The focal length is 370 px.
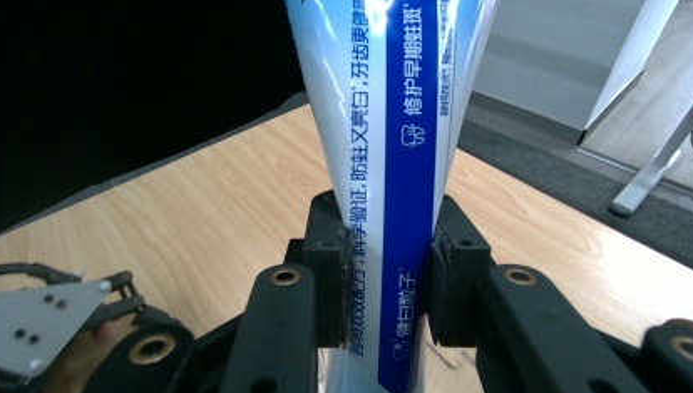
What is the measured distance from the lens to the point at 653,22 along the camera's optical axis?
4.548ft

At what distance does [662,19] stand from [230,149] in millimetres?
1872

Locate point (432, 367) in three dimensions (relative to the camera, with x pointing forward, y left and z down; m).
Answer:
(0.286, -0.068, 0.135)

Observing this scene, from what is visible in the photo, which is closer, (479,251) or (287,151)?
(479,251)

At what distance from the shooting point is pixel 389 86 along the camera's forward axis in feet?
0.228

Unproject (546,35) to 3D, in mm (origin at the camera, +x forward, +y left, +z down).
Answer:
(1345, -746, -600)

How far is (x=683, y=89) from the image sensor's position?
5.741 feet

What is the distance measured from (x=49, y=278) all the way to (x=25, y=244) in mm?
244

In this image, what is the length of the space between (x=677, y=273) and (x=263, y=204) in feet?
1.413

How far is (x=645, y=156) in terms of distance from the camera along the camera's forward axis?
1.407m

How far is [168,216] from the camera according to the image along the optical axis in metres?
0.428

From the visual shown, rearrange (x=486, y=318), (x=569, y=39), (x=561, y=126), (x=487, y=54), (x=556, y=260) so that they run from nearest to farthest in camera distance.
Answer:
(x=486, y=318) < (x=556, y=260) < (x=569, y=39) < (x=561, y=126) < (x=487, y=54)

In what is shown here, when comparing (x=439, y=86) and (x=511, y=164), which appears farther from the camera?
(x=511, y=164)

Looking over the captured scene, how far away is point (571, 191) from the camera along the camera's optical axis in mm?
1298

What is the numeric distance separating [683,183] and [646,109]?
0.510 m

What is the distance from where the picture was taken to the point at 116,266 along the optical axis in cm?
37.7

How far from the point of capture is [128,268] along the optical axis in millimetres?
375

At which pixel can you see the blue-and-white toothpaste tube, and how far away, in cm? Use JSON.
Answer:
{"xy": [395, 164], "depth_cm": 7.2}
